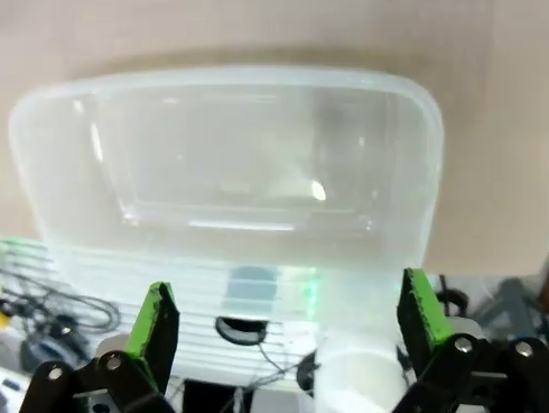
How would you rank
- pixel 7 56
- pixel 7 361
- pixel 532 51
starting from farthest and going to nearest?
1. pixel 7 361
2. pixel 7 56
3. pixel 532 51

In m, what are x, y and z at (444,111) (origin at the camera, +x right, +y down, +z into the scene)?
(0.148, -0.081, 0.326)

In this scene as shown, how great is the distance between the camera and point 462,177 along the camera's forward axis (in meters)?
0.356

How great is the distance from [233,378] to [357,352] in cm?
45.6

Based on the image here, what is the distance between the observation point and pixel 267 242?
0.426 metres

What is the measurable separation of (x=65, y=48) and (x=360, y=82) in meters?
0.290

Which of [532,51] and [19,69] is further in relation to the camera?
[19,69]

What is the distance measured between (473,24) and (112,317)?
2.579ft

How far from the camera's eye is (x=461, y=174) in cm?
35.4

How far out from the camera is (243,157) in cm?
37.8

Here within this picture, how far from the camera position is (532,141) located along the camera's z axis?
0.325 m

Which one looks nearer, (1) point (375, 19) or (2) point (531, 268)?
(1) point (375, 19)

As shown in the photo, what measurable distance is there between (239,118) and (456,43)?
0.201 metres

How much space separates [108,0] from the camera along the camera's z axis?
0.313 meters

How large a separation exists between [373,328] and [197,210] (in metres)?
0.257

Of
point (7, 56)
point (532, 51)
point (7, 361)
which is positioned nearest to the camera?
point (532, 51)

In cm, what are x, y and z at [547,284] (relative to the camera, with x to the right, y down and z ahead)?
(114.1, 33.8, 141.7)

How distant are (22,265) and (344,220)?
683 mm

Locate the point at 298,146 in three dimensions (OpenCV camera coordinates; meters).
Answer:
(0.022, -0.054, 0.364)

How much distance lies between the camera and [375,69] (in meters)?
0.317

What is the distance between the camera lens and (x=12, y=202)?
1.505 ft

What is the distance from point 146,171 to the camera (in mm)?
401

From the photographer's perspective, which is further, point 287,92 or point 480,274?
point 480,274
